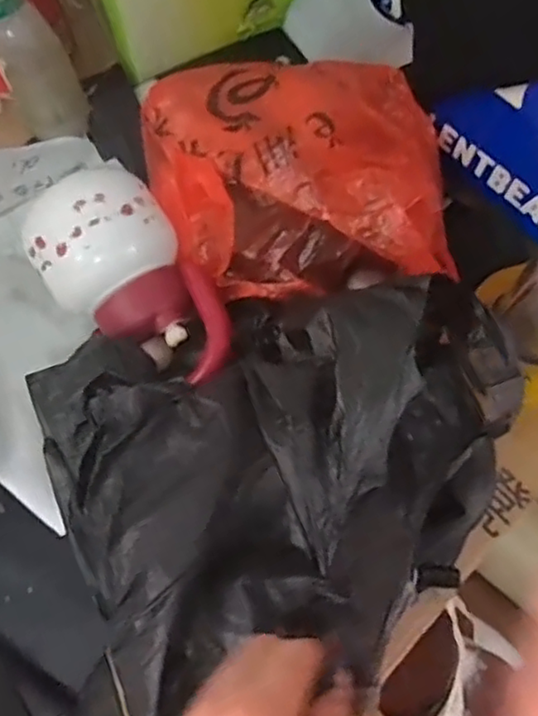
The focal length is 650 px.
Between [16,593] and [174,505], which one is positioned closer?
[174,505]

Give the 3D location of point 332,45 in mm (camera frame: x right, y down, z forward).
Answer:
(57, -282, 583)

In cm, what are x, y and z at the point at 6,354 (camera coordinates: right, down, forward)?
(-21.2, -0.3, 53.3)

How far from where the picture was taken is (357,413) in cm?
42.5

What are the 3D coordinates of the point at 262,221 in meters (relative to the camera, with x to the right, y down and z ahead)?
(-0.005, -0.112, 0.534)

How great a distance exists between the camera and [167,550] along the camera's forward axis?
1.240ft

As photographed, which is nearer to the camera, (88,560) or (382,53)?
(88,560)

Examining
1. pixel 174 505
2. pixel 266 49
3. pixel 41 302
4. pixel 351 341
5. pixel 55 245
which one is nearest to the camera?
pixel 174 505

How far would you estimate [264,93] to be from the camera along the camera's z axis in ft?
1.75

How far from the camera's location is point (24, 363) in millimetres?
535

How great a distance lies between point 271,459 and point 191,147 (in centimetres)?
26.9

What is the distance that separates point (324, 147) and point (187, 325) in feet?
0.58

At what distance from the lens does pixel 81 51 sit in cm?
71.9

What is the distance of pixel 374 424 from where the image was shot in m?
0.42

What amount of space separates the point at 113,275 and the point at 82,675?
0.959 ft

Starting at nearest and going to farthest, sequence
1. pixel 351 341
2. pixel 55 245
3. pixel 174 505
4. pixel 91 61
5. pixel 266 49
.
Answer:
1. pixel 174 505
2. pixel 351 341
3. pixel 55 245
4. pixel 266 49
5. pixel 91 61

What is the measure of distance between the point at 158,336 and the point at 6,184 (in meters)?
0.26

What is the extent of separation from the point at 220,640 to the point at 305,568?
67 mm

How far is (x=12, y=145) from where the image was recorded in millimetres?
675

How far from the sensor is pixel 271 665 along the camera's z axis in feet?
0.94

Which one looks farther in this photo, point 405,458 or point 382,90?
point 382,90

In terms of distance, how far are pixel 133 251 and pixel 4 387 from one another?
149 mm

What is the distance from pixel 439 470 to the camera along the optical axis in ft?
1.49
